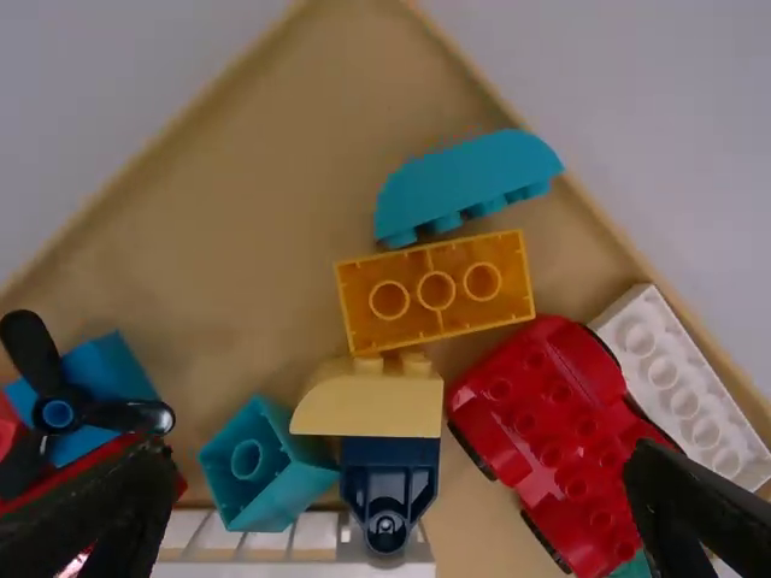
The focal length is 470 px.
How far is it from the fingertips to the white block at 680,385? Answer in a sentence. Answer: Distance from the claw tips to the white block at 680,385 is estimated at 14.0cm.
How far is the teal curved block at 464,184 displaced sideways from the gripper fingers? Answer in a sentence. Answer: Relative to the jaws, the side-to-side position of the teal curved block at 464,184 is 2.1cm right.
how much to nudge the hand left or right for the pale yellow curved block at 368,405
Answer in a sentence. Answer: The off-center distance of the pale yellow curved block at 368,405 from the gripper centerline is 1.0cm left.
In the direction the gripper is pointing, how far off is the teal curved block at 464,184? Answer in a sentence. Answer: The forward offset of the teal curved block at 464,184 from the gripper's fingertips along the gripper's axis is 8.1cm.
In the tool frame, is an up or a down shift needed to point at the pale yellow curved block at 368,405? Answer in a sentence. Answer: To aim directly at the pale yellow curved block at 368,405, the end effector must shift, in its own frame, down.
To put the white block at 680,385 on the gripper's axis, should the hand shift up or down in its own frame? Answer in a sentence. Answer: In the gripper frame, pointing straight at the white block at 680,385 requires the gripper to move down.
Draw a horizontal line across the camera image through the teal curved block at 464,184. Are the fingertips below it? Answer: Yes.
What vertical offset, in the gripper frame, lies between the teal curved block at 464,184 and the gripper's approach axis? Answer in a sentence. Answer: In the tool frame, the teal curved block at 464,184's up/down displacement from the approach line is 3.7cm up.
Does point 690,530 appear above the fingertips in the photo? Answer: No.
